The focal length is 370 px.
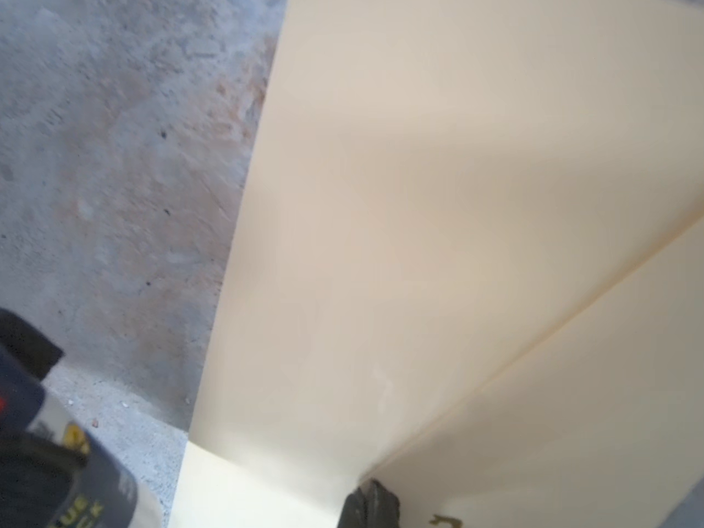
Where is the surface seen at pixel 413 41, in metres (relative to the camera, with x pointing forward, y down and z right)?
(0.075, -0.039, 0.012)

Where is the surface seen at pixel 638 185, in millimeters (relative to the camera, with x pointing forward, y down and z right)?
(64, -13, 50)

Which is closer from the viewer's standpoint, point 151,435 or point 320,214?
point 320,214

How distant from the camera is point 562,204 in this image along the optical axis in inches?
2.69

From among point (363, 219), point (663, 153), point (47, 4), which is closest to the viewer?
point (663, 153)

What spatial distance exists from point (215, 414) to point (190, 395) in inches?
0.40

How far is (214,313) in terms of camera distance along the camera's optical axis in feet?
0.337

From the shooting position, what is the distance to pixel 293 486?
101mm

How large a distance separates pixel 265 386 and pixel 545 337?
0.232 ft

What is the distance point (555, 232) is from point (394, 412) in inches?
2.02

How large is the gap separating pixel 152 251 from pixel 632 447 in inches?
4.90

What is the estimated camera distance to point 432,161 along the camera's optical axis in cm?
7.6

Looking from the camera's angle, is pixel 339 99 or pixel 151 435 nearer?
pixel 339 99

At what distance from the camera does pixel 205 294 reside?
0.338ft

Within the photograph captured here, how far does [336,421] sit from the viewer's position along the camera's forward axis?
0.093 metres

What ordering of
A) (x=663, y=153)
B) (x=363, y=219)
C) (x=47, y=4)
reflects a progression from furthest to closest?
1. (x=47, y=4)
2. (x=363, y=219)
3. (x=663, y=153)

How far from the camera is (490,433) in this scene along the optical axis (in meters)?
0.078

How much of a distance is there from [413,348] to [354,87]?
0.054 metres

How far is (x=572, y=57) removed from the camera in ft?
0.215

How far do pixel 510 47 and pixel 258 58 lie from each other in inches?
2.08

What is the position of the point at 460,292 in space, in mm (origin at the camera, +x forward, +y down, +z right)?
(77, 6, 23)

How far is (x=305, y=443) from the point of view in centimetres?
9.7

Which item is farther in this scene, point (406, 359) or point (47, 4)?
point (47, 4)
